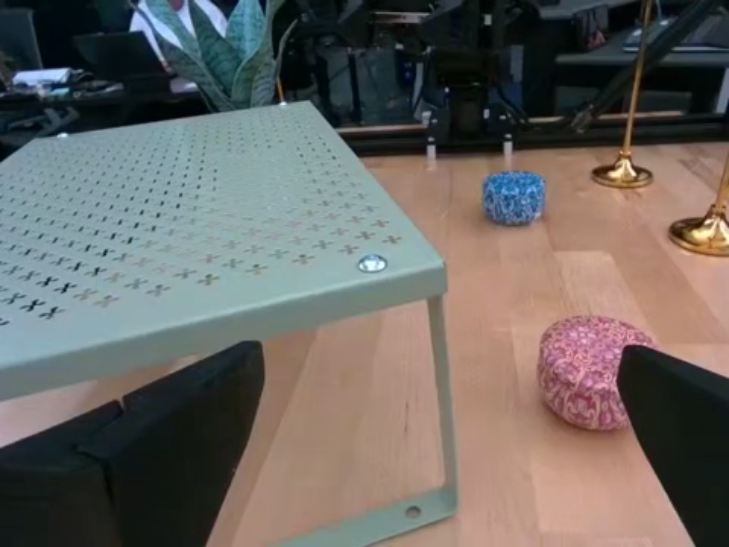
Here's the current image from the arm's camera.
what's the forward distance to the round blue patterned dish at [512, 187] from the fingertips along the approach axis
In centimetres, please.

39.3cm

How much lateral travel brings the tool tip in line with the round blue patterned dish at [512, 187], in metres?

right by 0.107m

